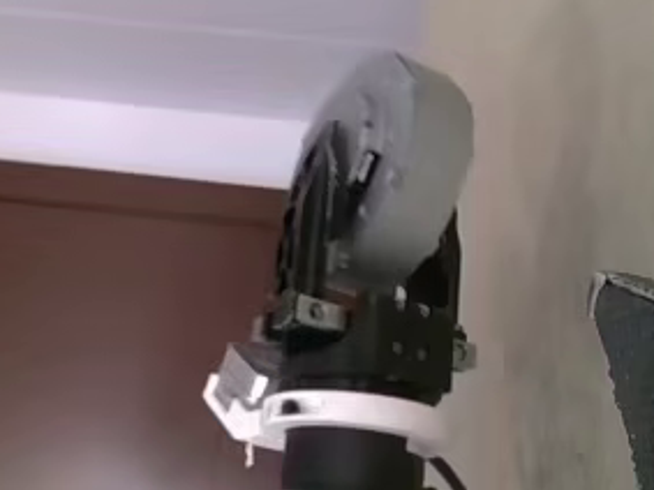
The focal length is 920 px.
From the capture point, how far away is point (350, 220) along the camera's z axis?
0.309m

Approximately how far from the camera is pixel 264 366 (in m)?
0.327

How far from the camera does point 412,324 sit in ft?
0.995

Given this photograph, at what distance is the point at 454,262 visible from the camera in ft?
1.056

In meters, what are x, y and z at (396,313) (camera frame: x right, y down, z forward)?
(0.022, 0.022, 0.303)

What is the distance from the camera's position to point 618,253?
1.186 feet

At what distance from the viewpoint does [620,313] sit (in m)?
0.104

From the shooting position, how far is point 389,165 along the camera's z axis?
30.2cm

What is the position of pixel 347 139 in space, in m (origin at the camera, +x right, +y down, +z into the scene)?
(0.007, -0.037, 0.325)

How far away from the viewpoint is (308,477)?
299 millimetres

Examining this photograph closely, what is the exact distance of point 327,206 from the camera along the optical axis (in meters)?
0.317
